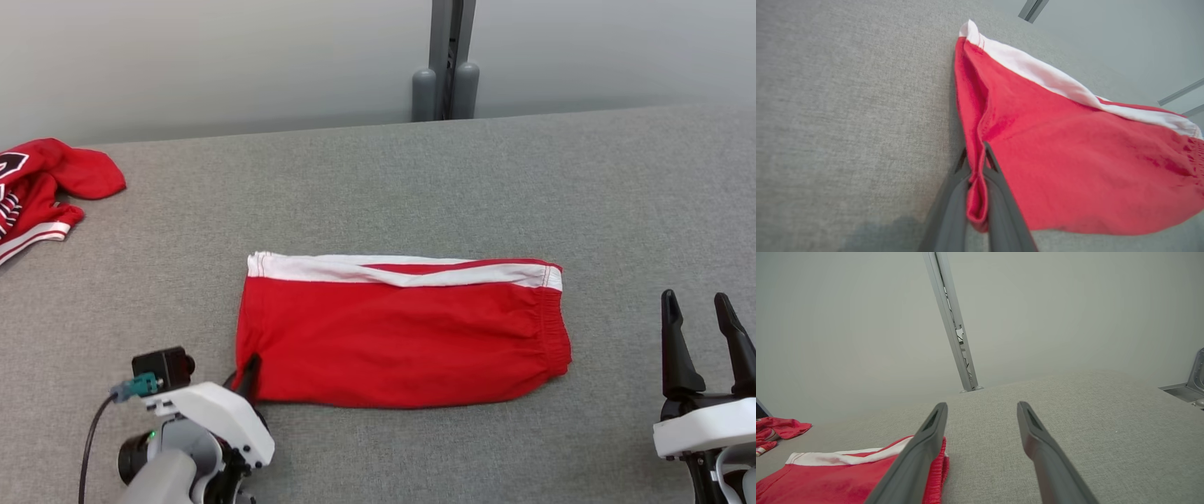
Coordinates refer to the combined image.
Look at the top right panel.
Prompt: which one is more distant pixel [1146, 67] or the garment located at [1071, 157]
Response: pixel [1146, 67]

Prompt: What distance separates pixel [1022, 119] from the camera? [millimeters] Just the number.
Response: 137

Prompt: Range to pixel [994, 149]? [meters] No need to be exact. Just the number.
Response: 0.11

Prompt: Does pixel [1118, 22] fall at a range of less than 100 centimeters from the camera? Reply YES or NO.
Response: YES

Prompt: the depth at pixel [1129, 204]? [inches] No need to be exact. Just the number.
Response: 5

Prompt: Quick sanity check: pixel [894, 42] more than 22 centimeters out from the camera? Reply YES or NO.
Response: NO

